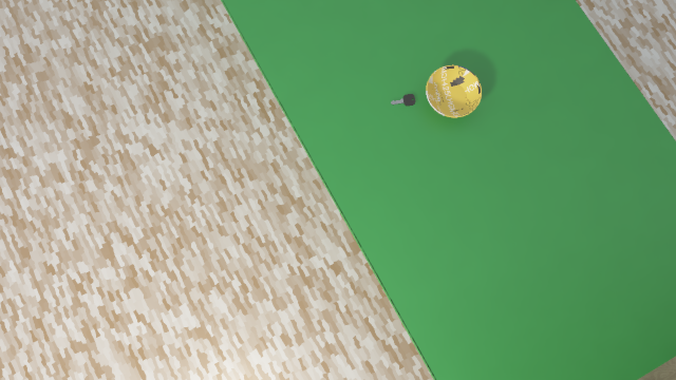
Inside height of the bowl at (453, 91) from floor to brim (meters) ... 0.025 m
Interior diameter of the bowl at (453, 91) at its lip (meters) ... 0.087 m
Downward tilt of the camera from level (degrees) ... 78°
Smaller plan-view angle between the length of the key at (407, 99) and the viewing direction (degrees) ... 84°
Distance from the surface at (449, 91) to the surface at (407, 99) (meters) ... 0.073 m
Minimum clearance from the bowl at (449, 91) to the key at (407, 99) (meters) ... 0.025 m
